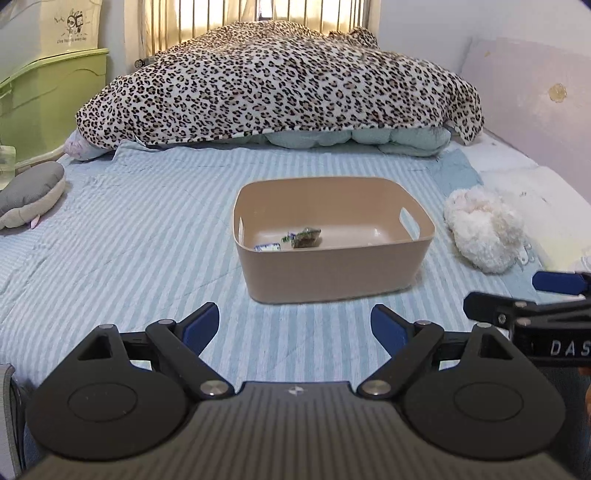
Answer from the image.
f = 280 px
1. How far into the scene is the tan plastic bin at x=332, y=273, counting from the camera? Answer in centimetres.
about 36.2 cm
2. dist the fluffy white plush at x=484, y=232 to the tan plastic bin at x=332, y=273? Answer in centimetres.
about 33.0 cm
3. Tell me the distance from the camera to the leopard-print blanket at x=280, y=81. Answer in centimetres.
about 75.8 cm
